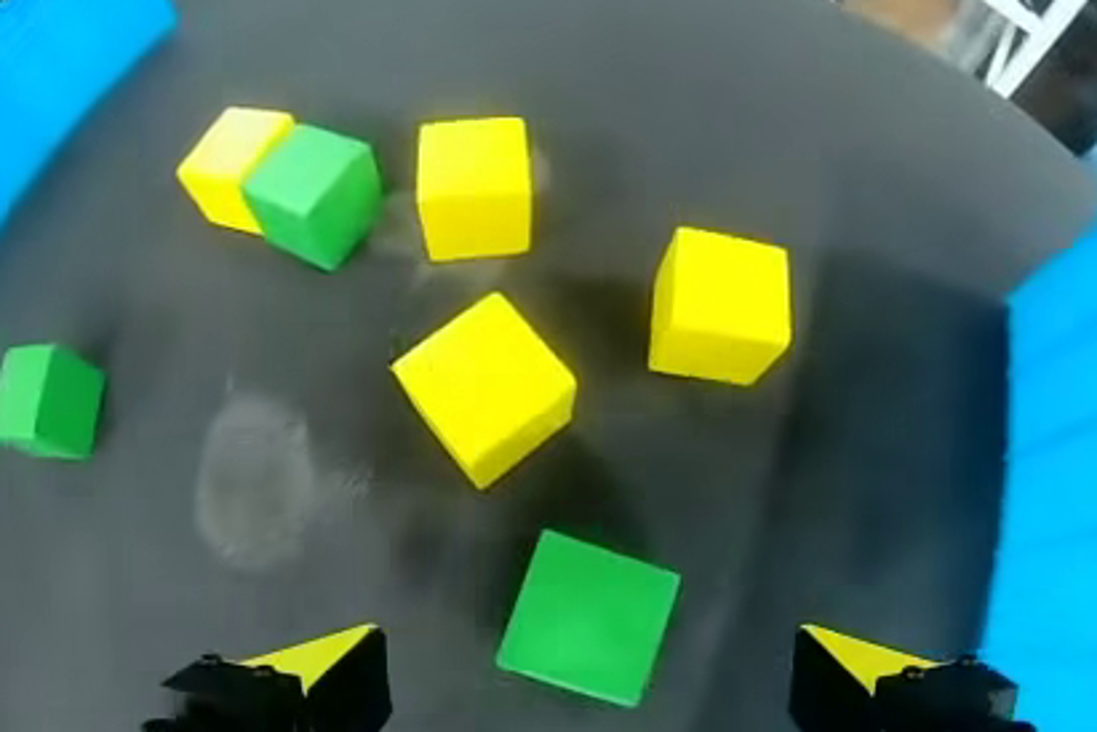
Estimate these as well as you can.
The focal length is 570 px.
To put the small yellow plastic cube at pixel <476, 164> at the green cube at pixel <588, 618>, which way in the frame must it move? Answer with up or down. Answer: Down.
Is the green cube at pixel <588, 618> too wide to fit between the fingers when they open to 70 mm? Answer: No.
